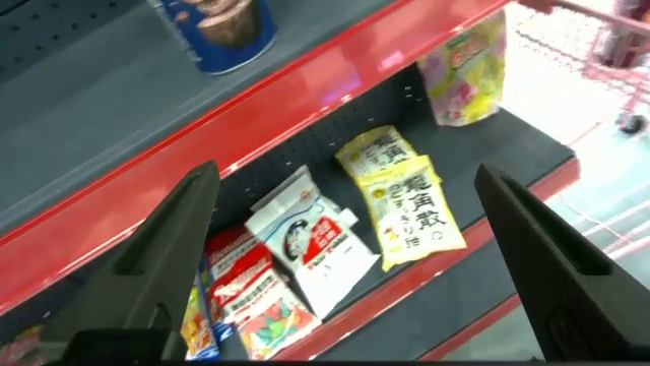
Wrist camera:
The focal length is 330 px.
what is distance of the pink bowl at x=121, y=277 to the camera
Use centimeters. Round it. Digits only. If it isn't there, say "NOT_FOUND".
NOT_FOUND

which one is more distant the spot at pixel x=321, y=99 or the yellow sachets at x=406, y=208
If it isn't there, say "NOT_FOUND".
yellow sachets at x=406, y=208

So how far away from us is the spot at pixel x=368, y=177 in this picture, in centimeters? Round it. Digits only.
64

